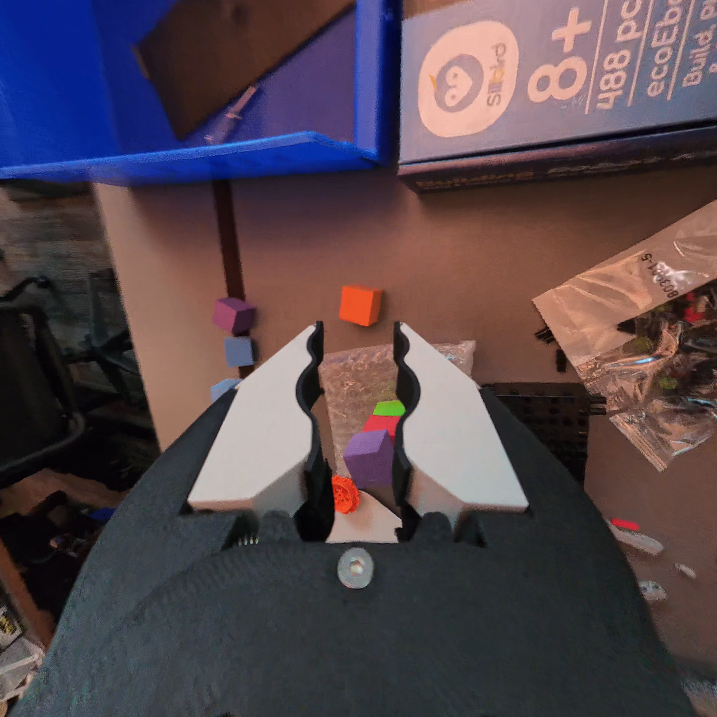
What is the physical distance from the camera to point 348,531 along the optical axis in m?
0.334

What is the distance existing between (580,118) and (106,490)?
283.7 centimetres

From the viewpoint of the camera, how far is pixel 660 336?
18.4 centimetres

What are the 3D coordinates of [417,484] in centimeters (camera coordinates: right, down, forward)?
(1.3, 2.9, 6.8)

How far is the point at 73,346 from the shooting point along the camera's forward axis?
1.678 meters

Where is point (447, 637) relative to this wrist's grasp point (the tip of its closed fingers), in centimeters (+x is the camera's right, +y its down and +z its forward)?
(1.2, 5.4, -11.0)

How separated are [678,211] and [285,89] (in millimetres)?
266

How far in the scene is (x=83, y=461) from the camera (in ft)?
5.158

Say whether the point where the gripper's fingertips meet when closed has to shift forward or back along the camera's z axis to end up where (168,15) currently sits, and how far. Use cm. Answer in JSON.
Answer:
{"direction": "forward", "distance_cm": 8.2}

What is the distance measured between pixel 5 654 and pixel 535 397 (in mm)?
2207

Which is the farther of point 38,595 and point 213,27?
point 38,595

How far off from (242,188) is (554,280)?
0.257 meters

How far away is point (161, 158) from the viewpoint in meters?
0.161

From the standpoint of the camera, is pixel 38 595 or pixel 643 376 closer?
pixel 643 376

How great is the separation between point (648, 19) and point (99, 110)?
393 mm

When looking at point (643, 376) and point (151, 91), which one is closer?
point (643, 376)

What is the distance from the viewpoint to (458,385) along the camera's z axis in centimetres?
9.4

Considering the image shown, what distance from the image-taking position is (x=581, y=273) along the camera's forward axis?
19.5 cm

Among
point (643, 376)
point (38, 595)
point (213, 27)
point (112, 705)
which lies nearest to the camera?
point (112, 705)

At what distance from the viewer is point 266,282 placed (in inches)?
11.00

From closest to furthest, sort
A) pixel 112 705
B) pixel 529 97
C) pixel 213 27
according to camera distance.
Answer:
1. pixel 112 705
2. pixel 529 97
3. pixel 213 27

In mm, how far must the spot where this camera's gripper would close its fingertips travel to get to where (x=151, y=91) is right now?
299

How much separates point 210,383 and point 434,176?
306 mm

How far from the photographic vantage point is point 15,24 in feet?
0.728

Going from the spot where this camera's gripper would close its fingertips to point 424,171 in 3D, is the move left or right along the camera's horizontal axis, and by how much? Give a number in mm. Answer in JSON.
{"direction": "right", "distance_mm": 35}

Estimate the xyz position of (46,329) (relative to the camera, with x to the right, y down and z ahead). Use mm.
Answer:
(-991, -91, 955)

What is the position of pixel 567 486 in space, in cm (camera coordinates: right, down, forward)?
(4.5, 2.8, 6.5)
